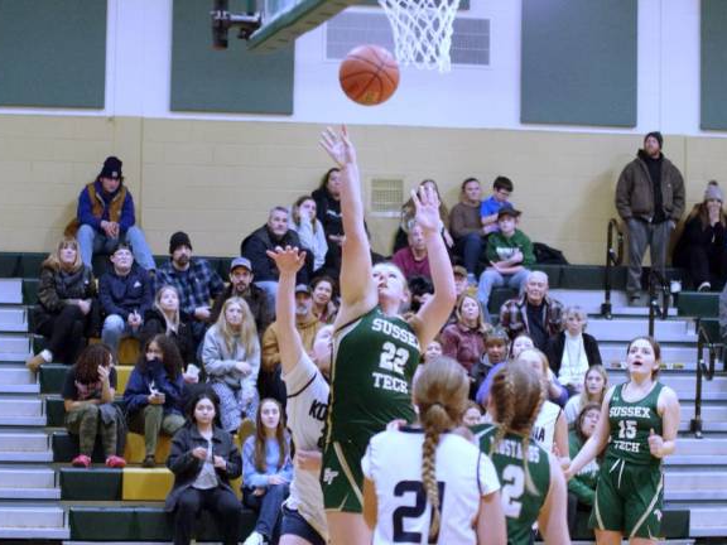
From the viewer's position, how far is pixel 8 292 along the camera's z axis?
13.7m

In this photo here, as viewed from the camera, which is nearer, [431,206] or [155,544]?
[431,206]

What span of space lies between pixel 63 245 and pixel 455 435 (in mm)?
8540

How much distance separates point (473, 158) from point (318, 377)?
30.9 ft

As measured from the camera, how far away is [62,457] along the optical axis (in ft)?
38.0

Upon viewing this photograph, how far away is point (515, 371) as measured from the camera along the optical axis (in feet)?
16.2

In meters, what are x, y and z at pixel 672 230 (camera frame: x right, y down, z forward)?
(3.46, -0.47, 15.21)

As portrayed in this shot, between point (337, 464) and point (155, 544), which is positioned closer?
point (337, 464)

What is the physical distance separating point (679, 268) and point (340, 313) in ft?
32.7

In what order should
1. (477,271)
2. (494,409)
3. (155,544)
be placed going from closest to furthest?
(494,409) < (155,544) < (477,271)

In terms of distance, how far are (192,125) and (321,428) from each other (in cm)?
917

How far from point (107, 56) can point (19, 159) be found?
4.81 ft

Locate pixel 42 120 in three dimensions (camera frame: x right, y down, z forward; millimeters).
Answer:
(-3466, -1641, 14687)

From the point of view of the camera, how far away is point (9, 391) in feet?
41.0

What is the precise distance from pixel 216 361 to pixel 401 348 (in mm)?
5973

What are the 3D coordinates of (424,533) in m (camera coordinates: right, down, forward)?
(0.21, 0.88, 4.58)

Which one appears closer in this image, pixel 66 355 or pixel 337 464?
pixel 337 464

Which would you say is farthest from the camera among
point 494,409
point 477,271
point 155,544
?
point 477,271

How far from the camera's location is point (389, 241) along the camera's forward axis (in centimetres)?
1494

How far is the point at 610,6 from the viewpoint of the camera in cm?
1544

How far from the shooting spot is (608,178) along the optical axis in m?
15.4

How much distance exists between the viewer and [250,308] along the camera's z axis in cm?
1244

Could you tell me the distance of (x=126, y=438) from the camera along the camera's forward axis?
37.7ft
